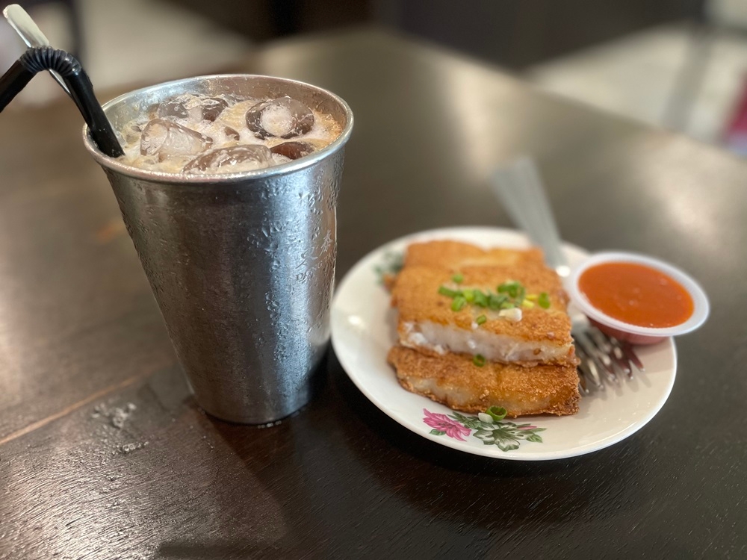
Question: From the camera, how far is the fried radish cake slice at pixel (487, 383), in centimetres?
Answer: about 33.1 cm

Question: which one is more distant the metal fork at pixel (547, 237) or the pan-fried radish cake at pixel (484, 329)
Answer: the metal fork

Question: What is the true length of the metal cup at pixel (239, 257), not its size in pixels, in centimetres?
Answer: about 13.5 cm

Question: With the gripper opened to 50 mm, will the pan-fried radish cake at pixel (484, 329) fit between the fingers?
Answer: no

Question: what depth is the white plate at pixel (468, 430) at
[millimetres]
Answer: about 317 mm

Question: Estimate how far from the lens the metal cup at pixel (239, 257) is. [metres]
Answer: about 0.287 m

